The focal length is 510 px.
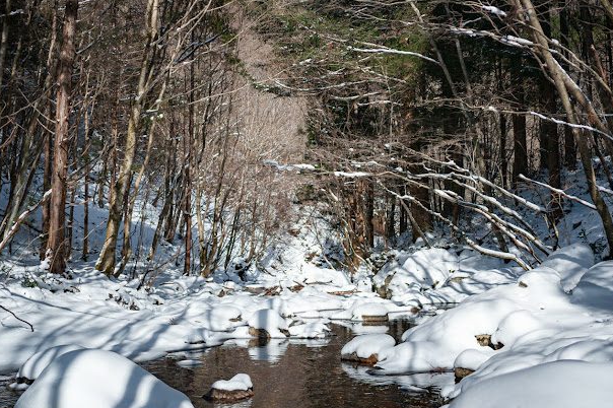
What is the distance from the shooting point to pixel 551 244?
44.9 ft

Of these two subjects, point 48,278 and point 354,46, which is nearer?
point 48,278

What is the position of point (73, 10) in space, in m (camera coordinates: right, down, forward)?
(-4.37, -3.63, 9.64)

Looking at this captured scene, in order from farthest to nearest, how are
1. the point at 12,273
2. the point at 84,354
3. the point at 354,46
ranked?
1. the point at 354,46
2. the point at 12,273
3. the point at 84,354

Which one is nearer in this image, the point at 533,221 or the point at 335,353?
the point at 335,353

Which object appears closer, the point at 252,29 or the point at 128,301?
the point at 128,301

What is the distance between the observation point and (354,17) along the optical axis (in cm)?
1302

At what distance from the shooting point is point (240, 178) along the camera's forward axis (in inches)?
699

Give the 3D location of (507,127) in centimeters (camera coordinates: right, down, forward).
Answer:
(872, -331, 2194)

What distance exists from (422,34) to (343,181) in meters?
6.62

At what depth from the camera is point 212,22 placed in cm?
1415

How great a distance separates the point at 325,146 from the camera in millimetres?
16030

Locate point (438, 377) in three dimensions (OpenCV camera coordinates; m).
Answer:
(1.60, 2.09, 6.06)

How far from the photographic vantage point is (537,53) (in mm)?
9331

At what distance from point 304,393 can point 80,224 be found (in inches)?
598

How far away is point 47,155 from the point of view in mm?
11590

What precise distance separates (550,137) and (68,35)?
1215 cm

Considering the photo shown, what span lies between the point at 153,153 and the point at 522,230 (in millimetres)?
11738

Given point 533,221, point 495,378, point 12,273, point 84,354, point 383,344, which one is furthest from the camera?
point 533,221

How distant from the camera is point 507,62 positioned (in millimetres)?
14449

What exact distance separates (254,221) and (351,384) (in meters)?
13.5

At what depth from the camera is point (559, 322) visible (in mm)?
5653

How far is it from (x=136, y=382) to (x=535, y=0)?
11.8 meters
